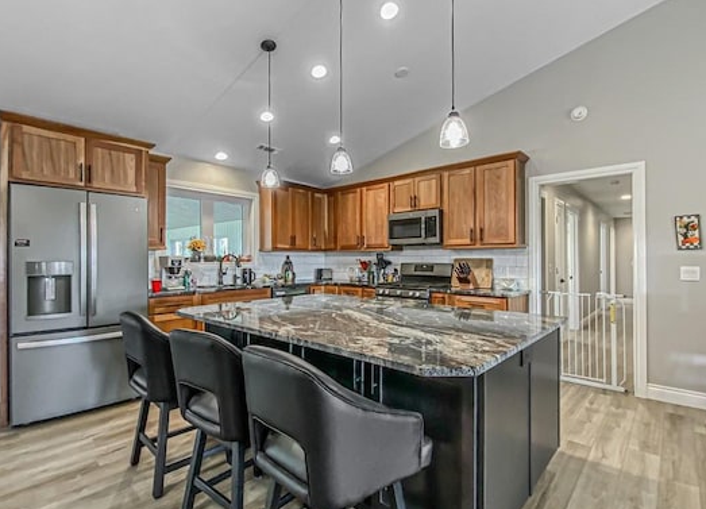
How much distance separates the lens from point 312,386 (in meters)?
1.13

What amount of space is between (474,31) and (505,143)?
1409 mm

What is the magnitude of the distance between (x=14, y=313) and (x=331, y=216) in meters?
4.14

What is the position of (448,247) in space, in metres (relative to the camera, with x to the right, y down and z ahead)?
(1.18, -0.07, 4.92)

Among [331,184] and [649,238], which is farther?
[331,184]

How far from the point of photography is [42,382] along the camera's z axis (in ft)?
9.70

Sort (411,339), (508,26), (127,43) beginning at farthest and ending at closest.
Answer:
1. (508,26)
2. (127,43)
3. (411,339)

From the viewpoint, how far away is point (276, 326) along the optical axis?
199 cm

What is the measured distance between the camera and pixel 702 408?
3.36 m

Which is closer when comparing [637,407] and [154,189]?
[637,407]

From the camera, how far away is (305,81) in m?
3.92

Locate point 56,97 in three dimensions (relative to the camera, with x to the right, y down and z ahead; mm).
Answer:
(-2370, -1241, 3136)

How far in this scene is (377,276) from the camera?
18.8ft

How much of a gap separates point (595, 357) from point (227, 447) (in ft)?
14.1

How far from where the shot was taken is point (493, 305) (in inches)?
165

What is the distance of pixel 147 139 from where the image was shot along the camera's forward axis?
3.98 metres

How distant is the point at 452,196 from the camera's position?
480 centimetres

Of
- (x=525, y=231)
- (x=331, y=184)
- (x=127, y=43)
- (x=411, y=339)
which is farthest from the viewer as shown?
(x=331, y=184)

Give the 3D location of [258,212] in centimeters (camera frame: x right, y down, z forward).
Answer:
(-135, -58, 559)

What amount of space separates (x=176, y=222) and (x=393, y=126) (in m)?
2.99

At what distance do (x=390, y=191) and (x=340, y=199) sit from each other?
945 millimetres

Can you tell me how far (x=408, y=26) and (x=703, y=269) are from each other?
327 cm

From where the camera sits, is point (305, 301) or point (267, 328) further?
point (305, 301)
